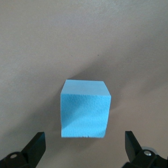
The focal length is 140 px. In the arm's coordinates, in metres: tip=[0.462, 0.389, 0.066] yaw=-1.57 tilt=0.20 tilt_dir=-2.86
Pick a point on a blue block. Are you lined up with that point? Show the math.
Blue block: at (85, 109)
Going straight down, the gripper lands at: (85, 132)
Offset right in the image ≈ 0.002 m
Offset up in the image ≈ 0.032 m
Image right, in the arm's axes = (cos(yaw), sin(yaw)) = (cos(-1.57), sin(-1.57)) = (0.001, -1.000)
Image up, in the arm's axes = (-sin(yaw), cos(yaw)) = (1.000, 0.001)
Move = offset right · image right + offset up · image up = 0.002 · (0.001, -1.000) + 0.032 · (1.000, 0.001) = (0.032, -0.002) m
Goal = tip + move = (0.462, 0.389) + (0.032, -0.002) = (0.494, 0.387) m
Distance to move = √(0.032² + (-0.002)²) = 0.032 m
Lined up (within 0.02 m)? 0.032 ≥ 0.02, so no
